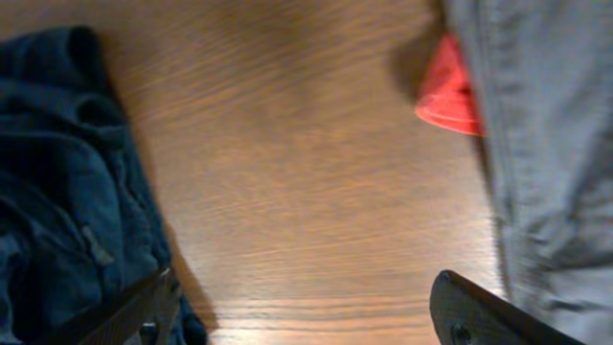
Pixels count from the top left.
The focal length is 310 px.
left or right of the gripper, the red garment seen at (445,108)?
[A] right
[B] left
Answer: [A] right
In the eye-in-hand camera, how far vertically is the red garment seen at (445,108) from the gripper's approach line?
[A] 3.6 cm up
[B] 3.6 cm down
Answer: [A] 3.6 cm up
Along the approach direction, how far is the red garment seen at (445,108) past the fingertips?
[A] 8.0 cm
[B] 13.1 cm
[C] 4.9 cm
Answer: [A] 8.0 cm
